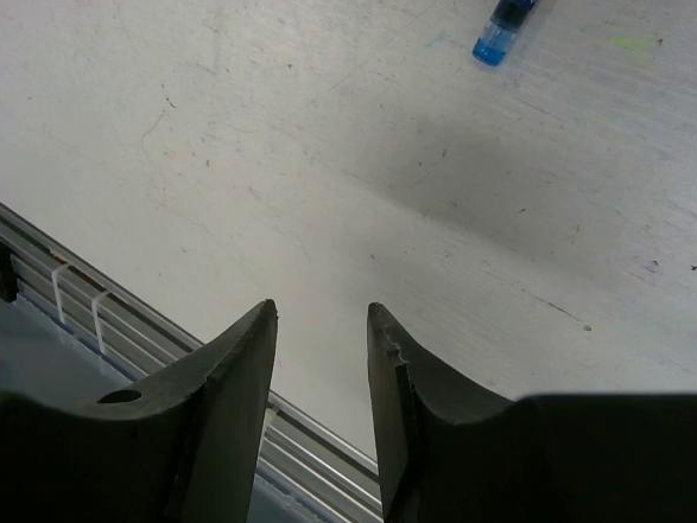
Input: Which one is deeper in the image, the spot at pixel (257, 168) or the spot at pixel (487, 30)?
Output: the spot at pixel (257, 168)
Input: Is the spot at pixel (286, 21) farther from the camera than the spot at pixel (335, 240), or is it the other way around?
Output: the spot at pixel (335, 240)
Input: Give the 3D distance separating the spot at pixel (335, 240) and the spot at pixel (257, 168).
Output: 50 mm
